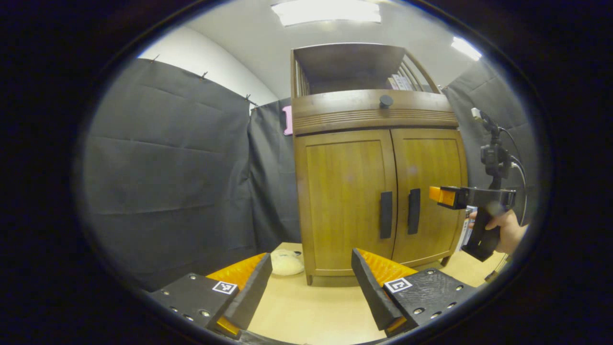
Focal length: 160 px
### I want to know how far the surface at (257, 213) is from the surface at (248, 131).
85 cm

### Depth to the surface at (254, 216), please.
119 cm

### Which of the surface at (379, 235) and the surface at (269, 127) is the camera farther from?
the surface at (269, 127)

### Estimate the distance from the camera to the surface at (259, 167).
123 cm

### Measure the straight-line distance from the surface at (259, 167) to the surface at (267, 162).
9 cm

